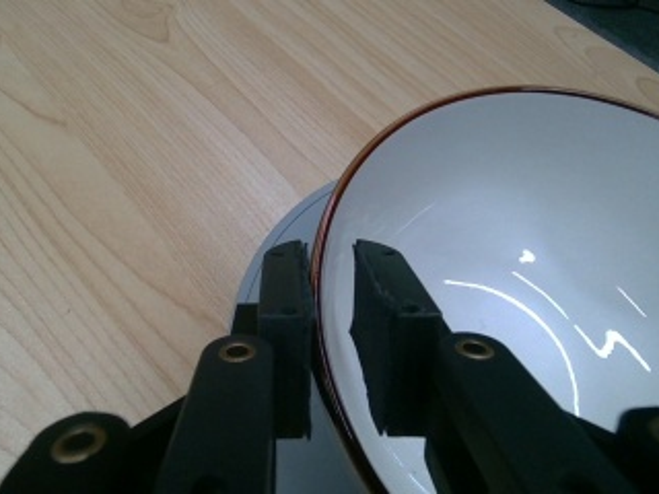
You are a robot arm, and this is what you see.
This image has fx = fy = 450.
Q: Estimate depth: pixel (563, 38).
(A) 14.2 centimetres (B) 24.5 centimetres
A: B
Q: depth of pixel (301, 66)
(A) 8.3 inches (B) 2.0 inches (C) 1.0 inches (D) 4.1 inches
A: A
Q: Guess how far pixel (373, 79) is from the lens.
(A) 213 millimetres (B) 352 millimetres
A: A
